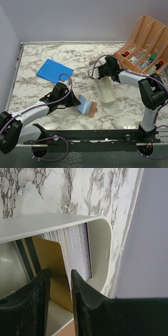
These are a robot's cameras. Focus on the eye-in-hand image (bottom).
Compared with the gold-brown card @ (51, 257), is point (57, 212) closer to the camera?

No.

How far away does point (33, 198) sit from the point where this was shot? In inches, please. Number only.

6.9

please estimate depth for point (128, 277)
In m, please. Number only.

0.454

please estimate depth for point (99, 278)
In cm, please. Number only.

20.4

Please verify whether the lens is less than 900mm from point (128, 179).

Yes.

